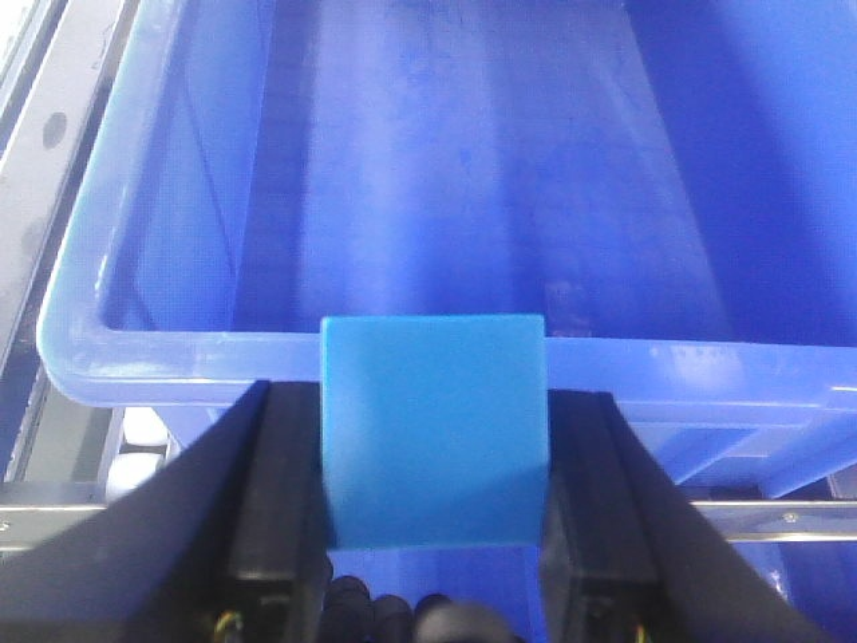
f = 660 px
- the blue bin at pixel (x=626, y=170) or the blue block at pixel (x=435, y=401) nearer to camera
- The blue block.
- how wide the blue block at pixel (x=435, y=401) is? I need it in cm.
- 3 cm.
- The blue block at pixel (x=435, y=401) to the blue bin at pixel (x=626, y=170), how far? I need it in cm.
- 43 cm.
